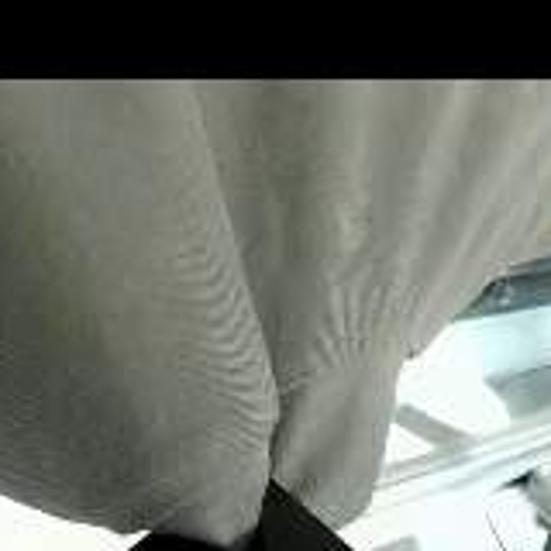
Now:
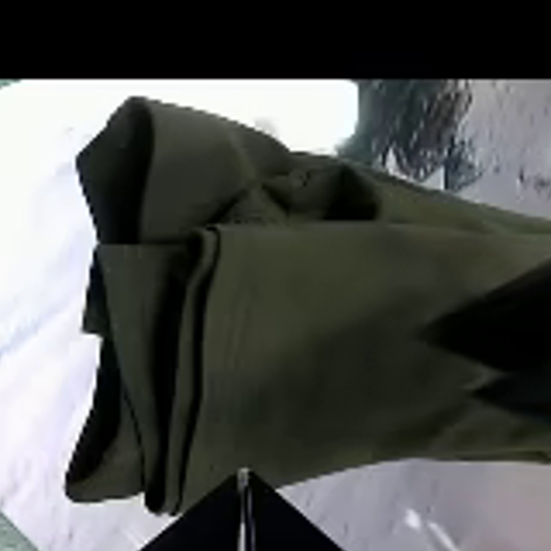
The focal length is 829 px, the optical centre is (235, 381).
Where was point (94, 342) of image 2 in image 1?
out of view
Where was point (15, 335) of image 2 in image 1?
out of view
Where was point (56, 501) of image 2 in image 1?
out of view
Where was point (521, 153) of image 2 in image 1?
out of view
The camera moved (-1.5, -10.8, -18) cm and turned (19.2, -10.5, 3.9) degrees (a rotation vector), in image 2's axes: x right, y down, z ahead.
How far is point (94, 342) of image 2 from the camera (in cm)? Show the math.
In image 1: out of view, so can't triangulate
Depth by eye ≈ 37.0 cm
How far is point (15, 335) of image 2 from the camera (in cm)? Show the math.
In image 1: out of view, so can't triangulate
Depth by eye ≈ 35.8 cm
